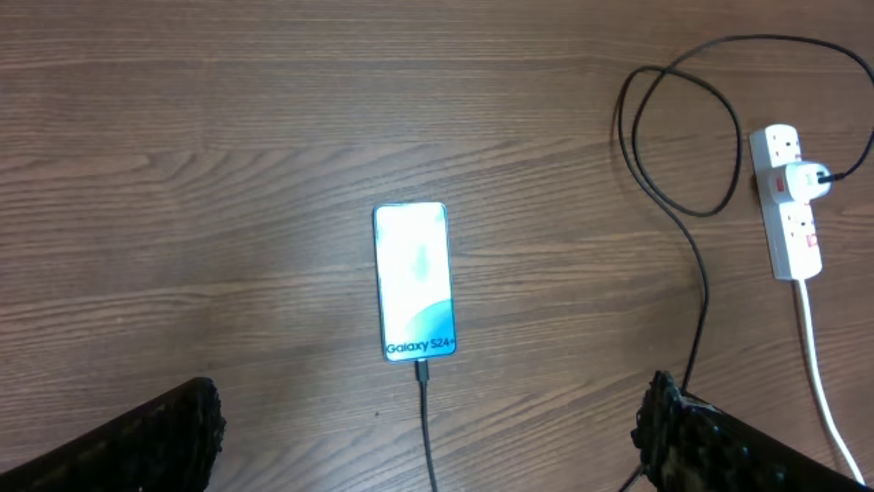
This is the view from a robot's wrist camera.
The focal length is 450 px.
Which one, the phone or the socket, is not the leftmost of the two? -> the socket
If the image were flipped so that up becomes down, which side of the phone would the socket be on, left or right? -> right
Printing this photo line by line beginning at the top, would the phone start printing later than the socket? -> yes
